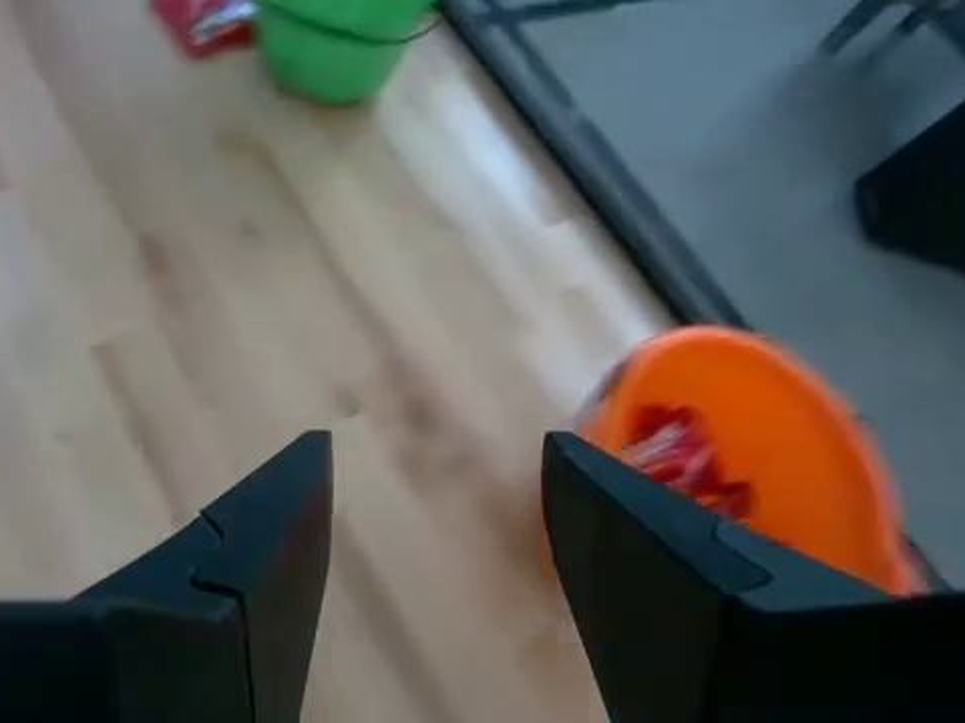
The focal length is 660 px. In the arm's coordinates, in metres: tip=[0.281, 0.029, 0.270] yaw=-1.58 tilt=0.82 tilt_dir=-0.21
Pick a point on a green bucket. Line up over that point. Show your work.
Green bucket: pixel (330, 41)
Where the gripper would land: (305, 607)
Gap right in the image ≈ -0.010 m, ignoring height (the point only appears right of the landing spot because of the viewpoint)
Gap up in the image ≈ 0.364 m
Image right, in the arm's axes = (cos(yaw), sin(yaw)) = (cos(-1.58), sin(-1.58)) = (-0.009, -1.000)
Image up, in the arm's axes = (-sin(yaw), cos(yaw)) = (1.000, -0.009)
Move = gap right * image right + gap up * image up = -0.010 * (-0.009, -1.000) + 0.364 * (1.000, -0.009) = (0.364, 0.007) m
Goal = tip + move = (0.281, 0.029) + (0.364, 0.007) = (0.645, 0.036) m
Length of the move = sqrt(0.364^2 + 0.007^2) = 0.364 m
Lined up already (within 0.02 m)? 0.364 >= 0.02, so no
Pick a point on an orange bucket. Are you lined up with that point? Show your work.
Orange bucket: pixel (795, 448)
Where the gripper would land: (305, 607)
Gap right in the image ≈ 0.267 m
Gap up in the image ≈ 0.082 m
Image right, in the arm's axes = (cos(yaw), sin(yaw)) = (cos(-1.58), sin(-1.58)) = (-0.009, -1.000)
Image up, in the arm's axes = (-sin(yaw), cos(yaw)) = (1.000, -0.009)
Move = gap right * image right + gap up * image up = 0.267 * (-0.009, -1.000) + 0.082 * (1.000, -0.009) = (0.080, -0.268) m
Goal = tip + move = (0.281, 0.029) + (0.080, -0.268) = (0.361, -0.239) m
Length of the move = sqrt(0.080^2 + (-0.268)^2) = 0.280 m
Lined up (within 0.02 m)? 0.280 >= 0.02, so no
